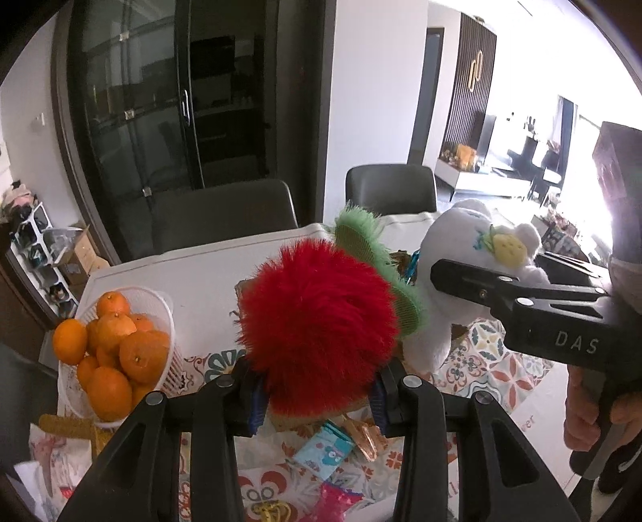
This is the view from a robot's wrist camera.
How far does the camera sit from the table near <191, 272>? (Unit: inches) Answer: Maybe 19.4 in.
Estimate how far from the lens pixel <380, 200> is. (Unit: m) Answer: Estimated at 0.723 m.
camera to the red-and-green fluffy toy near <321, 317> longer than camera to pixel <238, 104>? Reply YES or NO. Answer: NO
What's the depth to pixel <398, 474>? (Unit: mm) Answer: Estimated at 240 mm.
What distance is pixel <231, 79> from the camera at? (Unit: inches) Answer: Depth: 40.4 in.
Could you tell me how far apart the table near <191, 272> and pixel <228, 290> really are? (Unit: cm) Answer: Roughly 11.2 cm.
